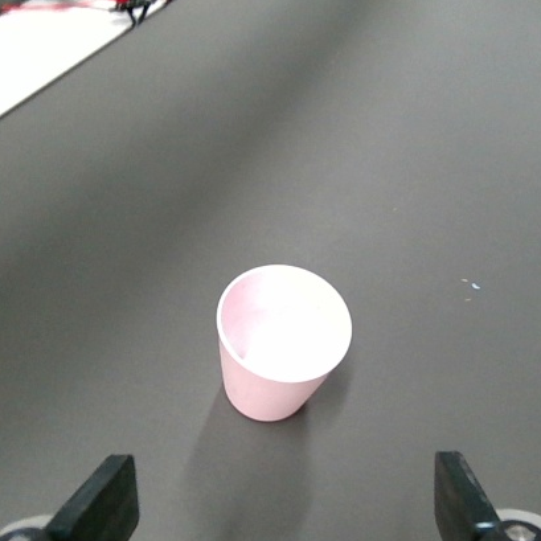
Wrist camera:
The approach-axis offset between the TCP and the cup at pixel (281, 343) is 18.3 centimeters.
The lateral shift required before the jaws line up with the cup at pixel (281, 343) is 1.6 centimeters to the left.
